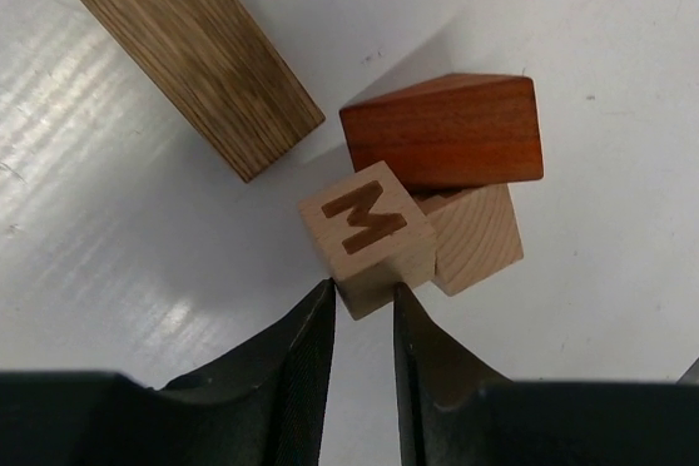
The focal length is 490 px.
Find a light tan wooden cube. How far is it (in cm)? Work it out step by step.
Pixel: (371, 229)
Endpoints: (344, 179), (397, 282)
Size in the image = sqrt((397 - 344)^2 + (282 - 179)^2) = 116 px
Actual size: about 3.3 cm
Distance from the camera = focal length * actual size / size in the image = 490 * 3.3 / 116 = 13.9 cm
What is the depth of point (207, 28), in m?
0.121
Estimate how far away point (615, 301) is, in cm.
22.6
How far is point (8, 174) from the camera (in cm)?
12.7
